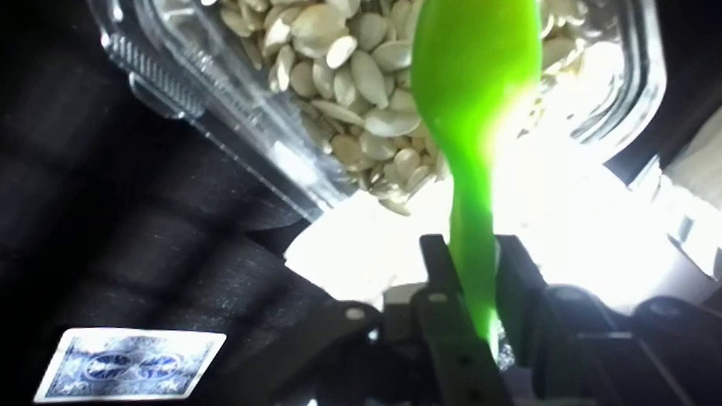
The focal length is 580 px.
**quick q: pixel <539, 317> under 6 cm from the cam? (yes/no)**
no

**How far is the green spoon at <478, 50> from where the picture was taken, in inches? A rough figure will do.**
Close to 6 in.

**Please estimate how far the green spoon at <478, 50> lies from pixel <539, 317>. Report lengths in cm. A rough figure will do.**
They're about 7 cm apart.

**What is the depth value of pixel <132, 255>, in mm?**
Somewhere near 281 mm.

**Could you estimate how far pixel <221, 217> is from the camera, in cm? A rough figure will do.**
I'd say 29 cm.

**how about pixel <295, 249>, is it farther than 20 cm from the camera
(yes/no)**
yes

